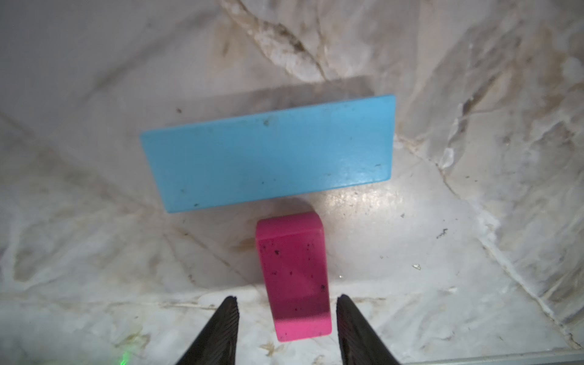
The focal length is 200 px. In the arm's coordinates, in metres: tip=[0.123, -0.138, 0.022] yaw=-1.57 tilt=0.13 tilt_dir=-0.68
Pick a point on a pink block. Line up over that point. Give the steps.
Pink block: pixel (292, 262)
Spot straight below the gripper: (288, 305)
Offset right in the image: about 0.002 m
Offset up in the image: about 0.023 m
Image right, in the arm's axes = (cos(yaw), sin(yaw)) = (cos(-1.57), sin(-1.57)) = (0.001, -1.000)
Image up, in the arm's axes = (-sin(yaw), cos(yaw)) = (1.000, 0.001)
Move = offset right * image right + offset up * image up = 0.002 * (0.001, -1.000) + 0.023 * (1.000, 0.001) = (0.023, -0.002) m
New position = tip + move = (0.123, -0.138) + (0.023, -0.002) = (0.146, -0.140) m
Length of the move = sqrt(0.023^2 + (-0.002)^2) = 0.023 m
Lined up already (within 0.02 m)? 0.023 >= 0.02, so no
